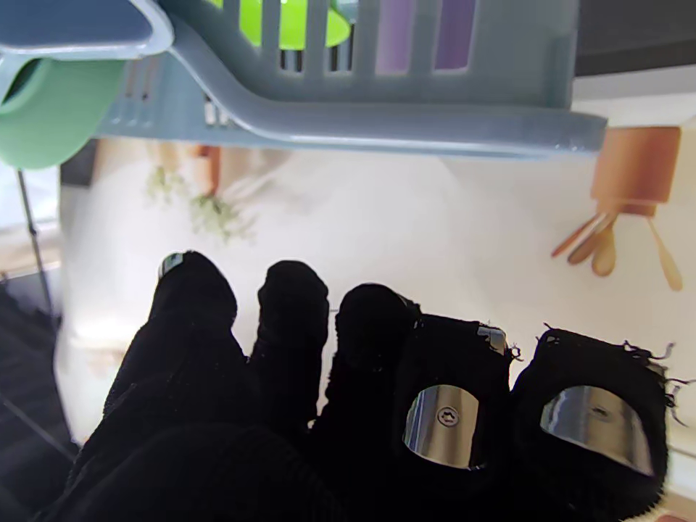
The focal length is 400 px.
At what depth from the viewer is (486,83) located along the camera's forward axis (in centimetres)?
15.2

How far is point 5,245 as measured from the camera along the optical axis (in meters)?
2.538

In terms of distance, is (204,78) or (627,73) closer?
(204,78)

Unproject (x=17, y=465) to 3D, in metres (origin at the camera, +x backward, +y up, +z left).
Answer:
(-2.730, -1.471, 2.375)

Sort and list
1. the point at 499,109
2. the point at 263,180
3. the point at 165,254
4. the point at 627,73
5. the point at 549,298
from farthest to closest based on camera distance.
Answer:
the point at 165,254 > the point at 263,180 > the point at 549,298 > the point at 627,73 > the point at 499,109

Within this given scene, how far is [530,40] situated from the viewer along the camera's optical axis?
0.148 meters

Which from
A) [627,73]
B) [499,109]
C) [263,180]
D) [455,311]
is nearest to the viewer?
[499,109]

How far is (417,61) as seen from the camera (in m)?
0.156

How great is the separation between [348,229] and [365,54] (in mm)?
496

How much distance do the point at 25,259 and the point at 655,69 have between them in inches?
133.02

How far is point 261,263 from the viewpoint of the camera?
79.1 cm

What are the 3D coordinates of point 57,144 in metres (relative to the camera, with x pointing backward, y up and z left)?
(-0.241, 0.072, 0.180)

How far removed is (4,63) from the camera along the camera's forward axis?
211 mm

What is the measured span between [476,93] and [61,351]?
142.9cm

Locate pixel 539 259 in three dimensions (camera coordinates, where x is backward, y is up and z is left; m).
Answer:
(-0.492, 0.002, -0.235)

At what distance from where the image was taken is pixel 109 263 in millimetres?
999

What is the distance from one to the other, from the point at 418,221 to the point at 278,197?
0.290 metres

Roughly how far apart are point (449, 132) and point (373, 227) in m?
0.476

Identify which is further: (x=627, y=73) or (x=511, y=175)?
(x=511, y=175)

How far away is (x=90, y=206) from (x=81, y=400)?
0.628 m

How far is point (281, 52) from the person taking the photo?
0.529 ft

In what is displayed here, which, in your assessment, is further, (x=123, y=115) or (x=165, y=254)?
(x=165, y=254)

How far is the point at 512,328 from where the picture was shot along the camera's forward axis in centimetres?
51.9
